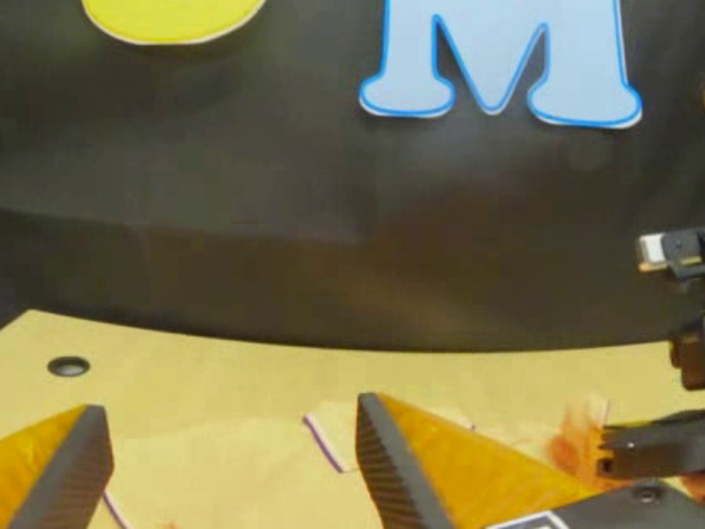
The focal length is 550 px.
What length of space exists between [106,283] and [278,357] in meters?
0.296

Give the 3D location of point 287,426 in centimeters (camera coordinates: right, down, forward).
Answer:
(-6.6, 21.4, 59.5)

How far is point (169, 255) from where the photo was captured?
0.749m

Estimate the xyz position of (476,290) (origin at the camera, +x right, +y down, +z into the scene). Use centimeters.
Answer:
(18.1, 4.7, 77.0)

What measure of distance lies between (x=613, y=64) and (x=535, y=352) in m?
0.493

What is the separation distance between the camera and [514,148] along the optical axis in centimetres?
70.1

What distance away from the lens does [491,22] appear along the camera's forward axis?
64.7 centimetres

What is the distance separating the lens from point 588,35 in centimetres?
64.9

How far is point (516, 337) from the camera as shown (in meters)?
0.798

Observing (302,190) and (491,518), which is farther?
(302,190)

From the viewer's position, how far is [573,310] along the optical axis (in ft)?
2.577

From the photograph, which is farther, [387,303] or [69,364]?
[387,303]

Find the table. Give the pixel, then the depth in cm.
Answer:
[164,384], 64.5 cm

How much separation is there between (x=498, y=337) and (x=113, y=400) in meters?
0.548

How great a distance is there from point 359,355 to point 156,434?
0.328 meters

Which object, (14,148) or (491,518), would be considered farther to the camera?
(14,148)

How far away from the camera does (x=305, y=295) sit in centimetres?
76.8

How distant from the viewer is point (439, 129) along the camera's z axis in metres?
0.696
